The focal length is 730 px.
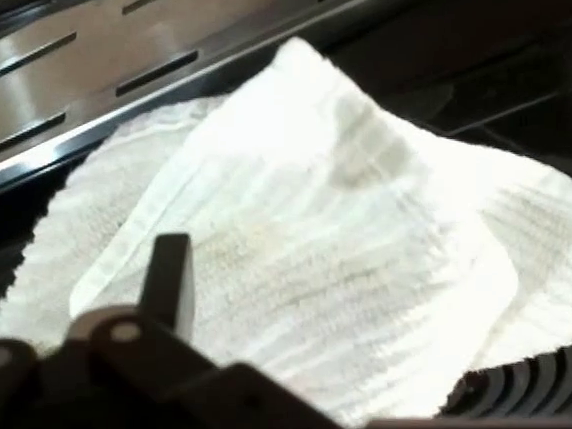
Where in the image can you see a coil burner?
(537, 382)

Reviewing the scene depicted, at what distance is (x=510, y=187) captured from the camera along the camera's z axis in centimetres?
23.5

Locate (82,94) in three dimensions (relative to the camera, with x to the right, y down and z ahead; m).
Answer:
(-0.083, -0.049, 0.294)

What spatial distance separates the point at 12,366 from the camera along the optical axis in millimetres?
105

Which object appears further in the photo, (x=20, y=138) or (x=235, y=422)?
(x=20, y=138)

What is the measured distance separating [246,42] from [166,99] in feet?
0.123

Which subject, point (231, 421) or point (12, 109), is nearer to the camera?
point (231, 421)

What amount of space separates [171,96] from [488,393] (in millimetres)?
205

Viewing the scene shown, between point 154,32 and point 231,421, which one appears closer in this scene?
point 231,421

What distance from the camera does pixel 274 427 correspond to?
0.087 m

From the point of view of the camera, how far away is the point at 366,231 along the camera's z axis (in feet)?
0.695

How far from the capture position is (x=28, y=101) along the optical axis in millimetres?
306

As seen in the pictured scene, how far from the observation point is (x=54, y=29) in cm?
32.9

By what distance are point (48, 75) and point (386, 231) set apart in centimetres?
17.8

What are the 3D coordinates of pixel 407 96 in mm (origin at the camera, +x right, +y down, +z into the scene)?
(37, -37, 227)

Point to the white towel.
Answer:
(311, 246)

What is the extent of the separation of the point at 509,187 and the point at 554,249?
2.7cm

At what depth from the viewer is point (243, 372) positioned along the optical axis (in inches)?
3.86

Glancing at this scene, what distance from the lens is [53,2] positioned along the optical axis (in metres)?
0.267
